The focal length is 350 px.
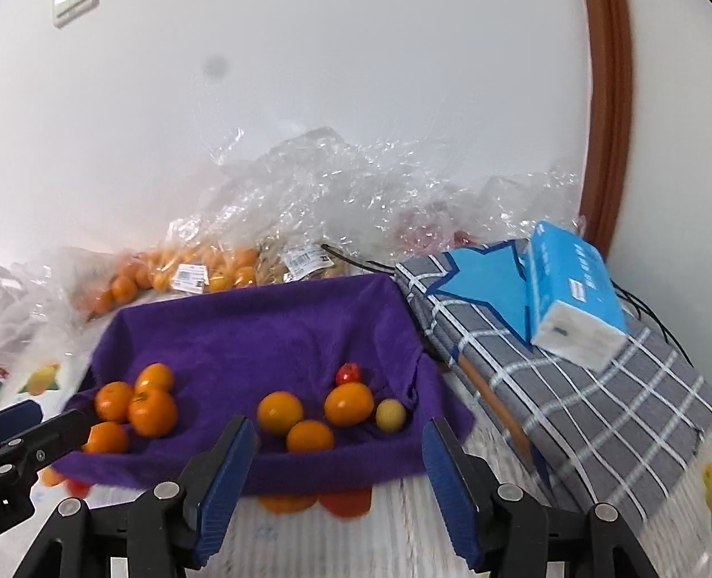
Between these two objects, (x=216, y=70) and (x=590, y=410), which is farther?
(x=216, y=70)

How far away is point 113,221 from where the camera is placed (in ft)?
1.549

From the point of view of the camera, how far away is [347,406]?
0.240 meters

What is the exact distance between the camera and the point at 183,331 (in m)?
0.358

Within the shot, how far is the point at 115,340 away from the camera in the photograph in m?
0.320

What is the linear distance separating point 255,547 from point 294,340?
202mm

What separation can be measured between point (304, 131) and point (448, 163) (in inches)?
8.20

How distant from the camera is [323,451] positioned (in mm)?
204

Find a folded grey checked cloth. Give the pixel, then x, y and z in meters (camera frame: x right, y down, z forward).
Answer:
[585,396], at (0.198, 0.084, 0.240)

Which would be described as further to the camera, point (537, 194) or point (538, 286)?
point (537, 194)

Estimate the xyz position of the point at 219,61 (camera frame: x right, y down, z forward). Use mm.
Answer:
(-179, -322, 378)

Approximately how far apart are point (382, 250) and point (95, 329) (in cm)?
40.7

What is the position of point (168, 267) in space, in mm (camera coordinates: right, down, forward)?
(-264, -38, 444)

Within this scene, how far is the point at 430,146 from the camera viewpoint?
464 mm

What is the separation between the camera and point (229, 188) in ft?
1.509

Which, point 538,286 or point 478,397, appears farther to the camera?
point 538,286

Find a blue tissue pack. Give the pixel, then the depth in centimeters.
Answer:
(574, 301), 25.0 centimeters

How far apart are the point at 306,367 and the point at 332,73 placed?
0.382m

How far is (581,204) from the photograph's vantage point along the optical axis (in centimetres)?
51.6
